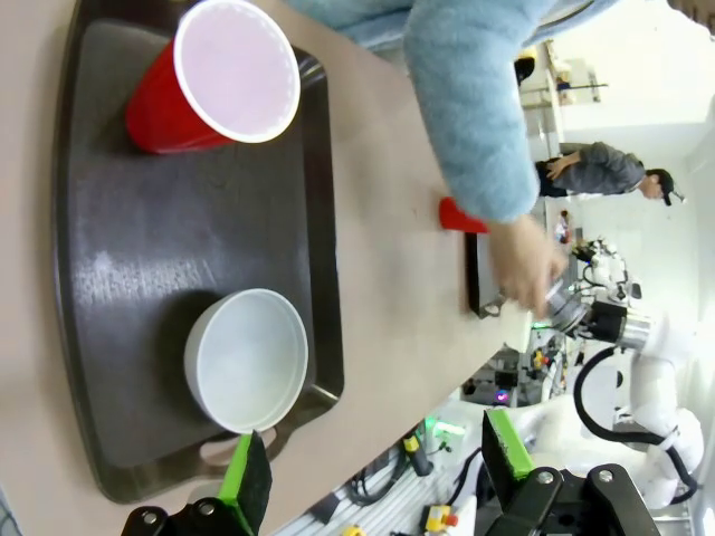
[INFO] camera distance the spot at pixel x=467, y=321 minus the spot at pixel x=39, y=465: 26.4 inches
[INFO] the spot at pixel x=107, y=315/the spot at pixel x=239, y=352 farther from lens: The spot at pixel x=239, y=352
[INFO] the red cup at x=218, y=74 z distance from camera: 10.1 inches
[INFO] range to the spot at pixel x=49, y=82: 7.9 inches
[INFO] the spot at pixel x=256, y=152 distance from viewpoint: 14.5 inches
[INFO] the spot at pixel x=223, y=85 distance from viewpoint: 10.2 inches
